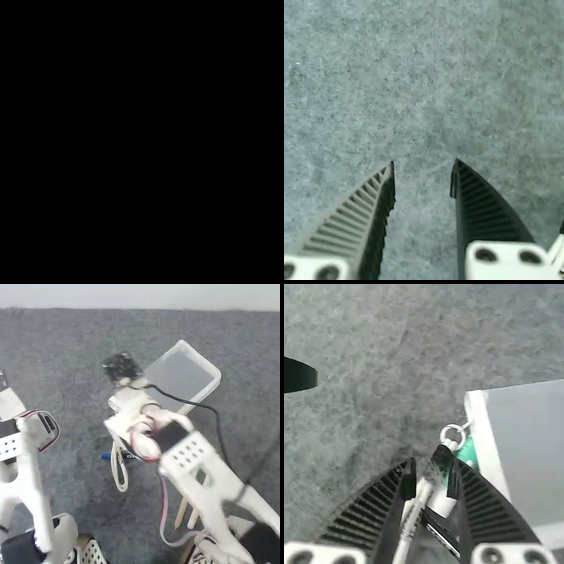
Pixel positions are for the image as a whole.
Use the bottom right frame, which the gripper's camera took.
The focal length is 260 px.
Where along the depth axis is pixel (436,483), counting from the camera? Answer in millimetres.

223 millimetres

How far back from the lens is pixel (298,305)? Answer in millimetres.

307 millimetres

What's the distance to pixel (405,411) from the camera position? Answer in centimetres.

25 centimetres

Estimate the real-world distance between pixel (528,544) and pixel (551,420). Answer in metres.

0.18 metres

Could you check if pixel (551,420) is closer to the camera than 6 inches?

no

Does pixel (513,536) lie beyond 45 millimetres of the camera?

yes

